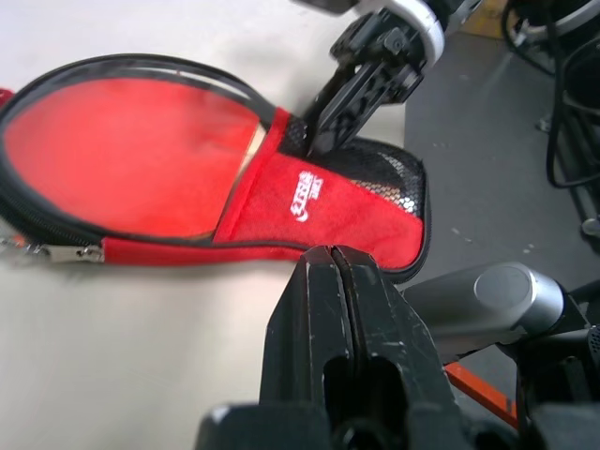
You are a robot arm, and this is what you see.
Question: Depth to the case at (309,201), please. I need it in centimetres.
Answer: 22.0 cm

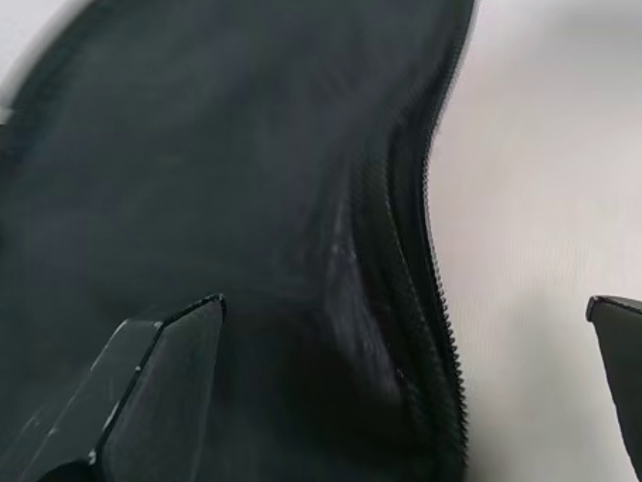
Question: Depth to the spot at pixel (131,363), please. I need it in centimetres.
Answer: 7.1 cm

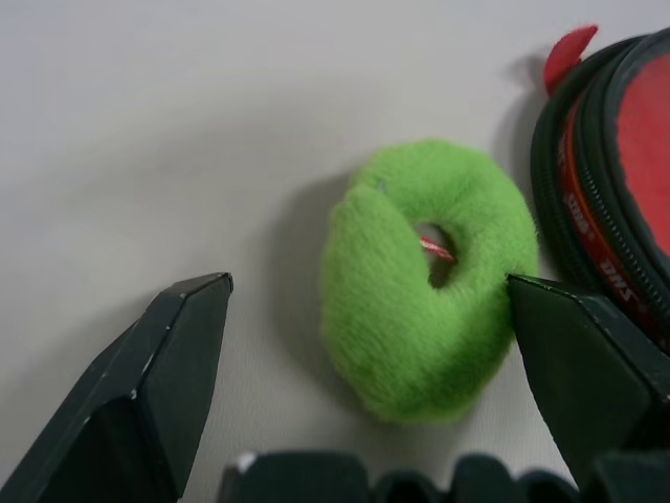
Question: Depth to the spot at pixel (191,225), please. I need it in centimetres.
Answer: 11.5 cm

